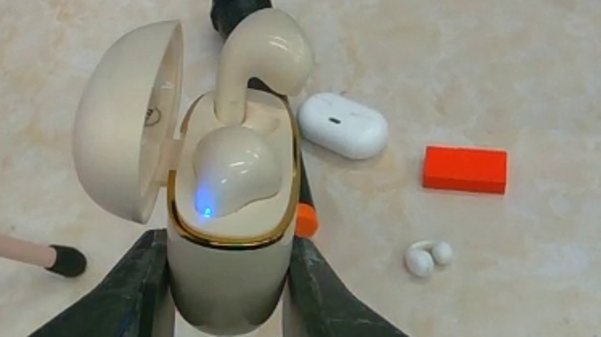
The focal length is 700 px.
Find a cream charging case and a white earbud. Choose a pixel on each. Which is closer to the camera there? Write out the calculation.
Cream charging case: at (343, 125), depth ≈ 46.7 cm
White earbud: at (240, 174), depth ≈ 11.4 cm
Comparison: 11.4 < 46.7
Closer: white earbud
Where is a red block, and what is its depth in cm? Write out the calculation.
Location: (461, 169)
Opposite edges: (425, 166), (506, 173)
Apparent span = √((506 - 425)² + (173 - 166)²) = 81 px
Actual span ≈ 4.9 cm
Distance = focal length × actual span / apparent span = 700 × 4.9 / 81 = 42.3 cm
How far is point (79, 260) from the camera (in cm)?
45.9
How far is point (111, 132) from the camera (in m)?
0.110
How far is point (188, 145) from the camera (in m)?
0.123
